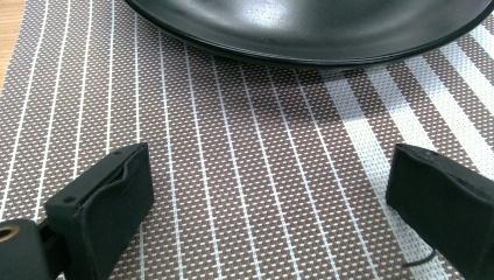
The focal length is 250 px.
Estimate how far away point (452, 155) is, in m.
0.105
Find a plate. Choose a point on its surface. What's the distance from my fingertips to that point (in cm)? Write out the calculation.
Where the fingertips would meet: at (268, 156), depth ≈ 11.4 cm
Plate: at (315, 28), depth ≈ 13.4 cm
Ahead = object depth - fingertip depth = 13.4 - 11.4 = 2.0 cm
Right of the fingertips ≈ 2.7 cm
Down from the fingertips ≈ -6.6 cm
Straight-line distance = √(ahead² + right² + down²) = √(2.0² + 2.7² + (-6.6)²) = 7.4 cm
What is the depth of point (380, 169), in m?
0.102
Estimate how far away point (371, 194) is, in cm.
9.7
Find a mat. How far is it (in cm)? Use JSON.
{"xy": [245, 163], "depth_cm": 10.3}
